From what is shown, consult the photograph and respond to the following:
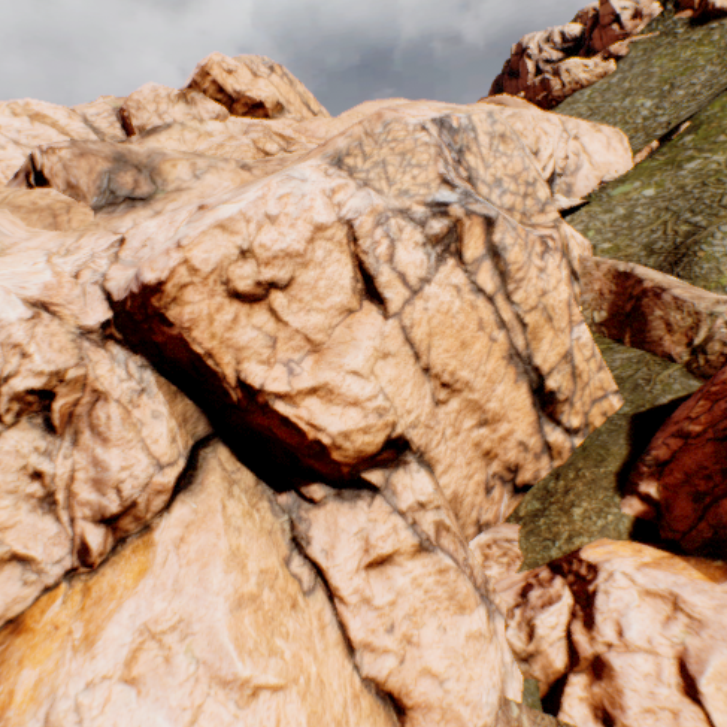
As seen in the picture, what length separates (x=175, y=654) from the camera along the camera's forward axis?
11694 millimetres

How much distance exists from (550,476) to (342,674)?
11.5m

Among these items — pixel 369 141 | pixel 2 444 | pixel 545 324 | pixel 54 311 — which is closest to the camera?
pixel 2 444

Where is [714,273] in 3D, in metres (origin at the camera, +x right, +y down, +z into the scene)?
(17.56, -4.71, 25.60)

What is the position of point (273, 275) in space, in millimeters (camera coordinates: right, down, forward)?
(-2681, -2645, 13717)

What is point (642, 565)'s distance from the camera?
15.5 metres

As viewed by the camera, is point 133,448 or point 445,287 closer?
point 133,448

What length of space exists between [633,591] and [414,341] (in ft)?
30.0

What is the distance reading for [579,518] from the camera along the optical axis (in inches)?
724

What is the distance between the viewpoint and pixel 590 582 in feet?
51.0

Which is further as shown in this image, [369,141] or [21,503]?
[369,141]

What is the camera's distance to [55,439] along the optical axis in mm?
13102

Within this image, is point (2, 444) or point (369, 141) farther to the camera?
point (369, 141)

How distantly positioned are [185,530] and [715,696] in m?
13.6

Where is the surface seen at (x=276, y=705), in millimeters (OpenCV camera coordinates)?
(-2119, 7979, 11941)

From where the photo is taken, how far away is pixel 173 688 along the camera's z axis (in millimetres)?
11251

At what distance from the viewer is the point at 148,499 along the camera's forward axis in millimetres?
13185

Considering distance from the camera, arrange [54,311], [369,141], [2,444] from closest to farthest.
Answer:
[2,444]
[54,311]
[369,141]

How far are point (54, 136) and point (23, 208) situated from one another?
45.6ft

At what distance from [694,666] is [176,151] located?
27.0 meters

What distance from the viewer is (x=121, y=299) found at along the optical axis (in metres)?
14.1

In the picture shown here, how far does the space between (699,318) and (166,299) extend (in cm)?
2300

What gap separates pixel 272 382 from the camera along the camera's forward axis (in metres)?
13.6
